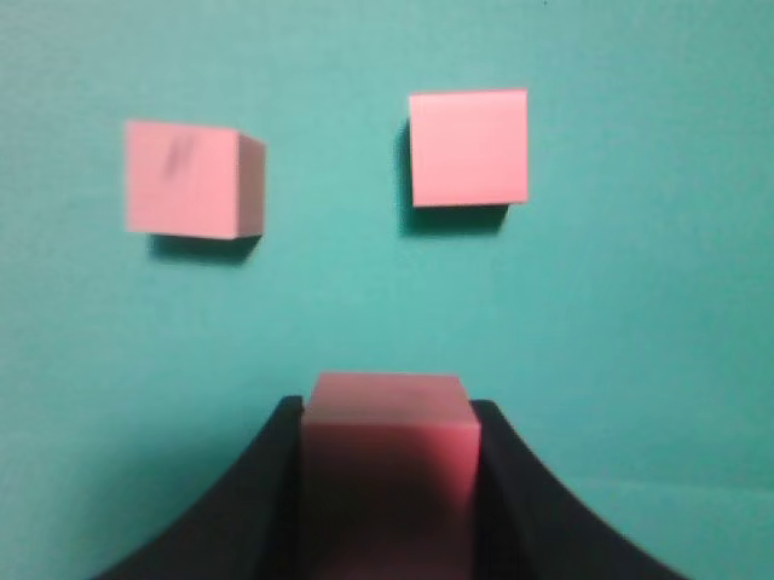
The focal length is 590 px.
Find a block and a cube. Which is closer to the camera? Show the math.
Block: at (391, 441), depth ≈ 9.5 cm
Cube: at (195, 175), depth ≈ 16.7 cm
Depths: 9.5 < 16.7
Closer to the camera: block
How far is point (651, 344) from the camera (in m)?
0.20
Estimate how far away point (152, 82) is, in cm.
20.1
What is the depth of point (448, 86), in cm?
18.9
